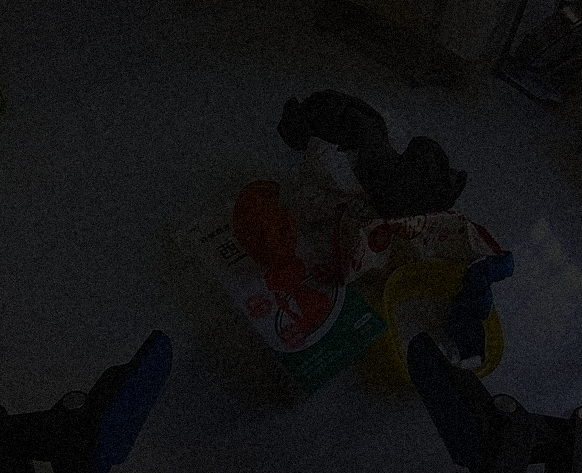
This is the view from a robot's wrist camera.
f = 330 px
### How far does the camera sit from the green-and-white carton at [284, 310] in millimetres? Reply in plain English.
It's roughly 139 mm from the lens.

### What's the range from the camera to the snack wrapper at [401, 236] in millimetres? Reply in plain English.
That's 161 mm.

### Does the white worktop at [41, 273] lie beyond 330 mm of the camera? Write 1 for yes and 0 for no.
0

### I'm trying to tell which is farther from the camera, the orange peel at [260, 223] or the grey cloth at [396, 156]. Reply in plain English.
Farther: the grey cloth

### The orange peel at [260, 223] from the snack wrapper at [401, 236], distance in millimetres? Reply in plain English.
About 73 mm, straight-line.

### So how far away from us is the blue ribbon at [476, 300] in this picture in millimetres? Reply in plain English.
That's 149 mm.

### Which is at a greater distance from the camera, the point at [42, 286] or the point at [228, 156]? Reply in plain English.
The point at [228, 156] is the more distant one.

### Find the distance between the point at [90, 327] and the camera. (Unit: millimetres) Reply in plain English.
It's roughly 149 mm from the lens.

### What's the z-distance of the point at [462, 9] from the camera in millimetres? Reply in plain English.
Its depth is about 251 mm.

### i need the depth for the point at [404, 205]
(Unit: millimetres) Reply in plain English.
158 mm or so.

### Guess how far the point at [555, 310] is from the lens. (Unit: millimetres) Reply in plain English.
Depth: 182 mm.

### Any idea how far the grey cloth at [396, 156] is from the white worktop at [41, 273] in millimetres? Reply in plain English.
I get 225 mm.

